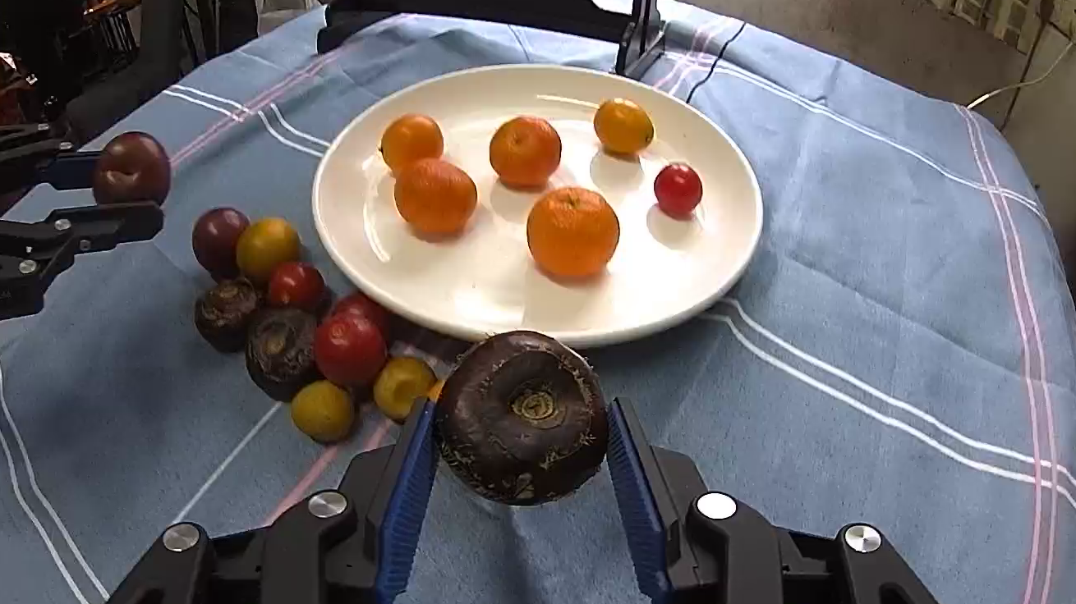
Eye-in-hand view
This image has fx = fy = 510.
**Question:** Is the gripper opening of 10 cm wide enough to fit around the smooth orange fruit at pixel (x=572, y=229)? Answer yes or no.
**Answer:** Yes

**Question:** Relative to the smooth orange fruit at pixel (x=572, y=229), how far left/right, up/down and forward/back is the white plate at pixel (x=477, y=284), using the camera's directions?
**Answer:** 4.6 cm left; 2.6 cm down; 2.0 cm forward

